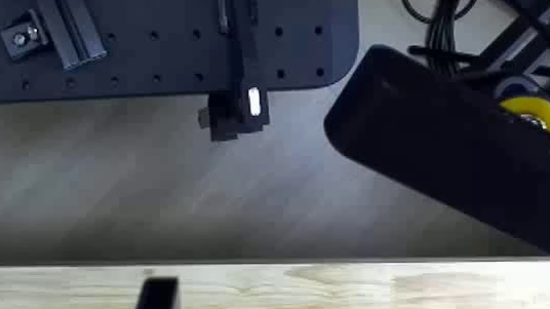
what is distance of the spot at [218, 264] to the camera

approximately 63.5 cm

Tell me which of the spot at [39, 169] and the spot at [52, 53] is more distant from the lens.

the spot at [39, 169]

Could you estimate how far the perforated black base plate @ [160, 29] is from the camera? It may not be in the frame, in which case answer 'none'.

approximately 54.7 cm

